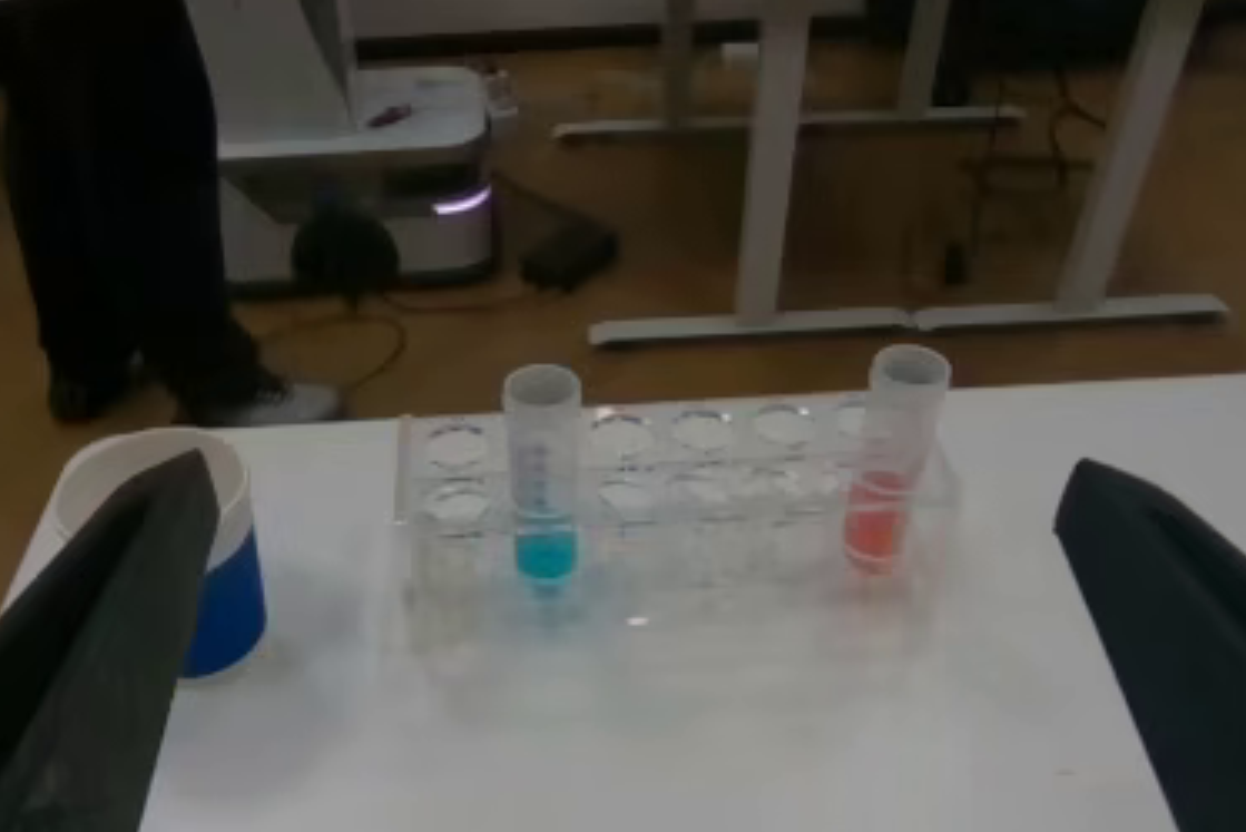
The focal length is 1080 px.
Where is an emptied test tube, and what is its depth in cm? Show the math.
Location: (910, 372)
Edges: (864, 569), (917, 344)
Span in the image = sqrt((917 - 864)^2 + (569 - 344)^2) = 231 px
Actual span: about 10.1 cm
Distance from the camera = focal length * actual span / span in the image = 1080 * 10.1 / 231 = 47.2 cm
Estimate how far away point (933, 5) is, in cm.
254.0
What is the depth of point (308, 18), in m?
1.853
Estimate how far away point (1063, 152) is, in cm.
257.3
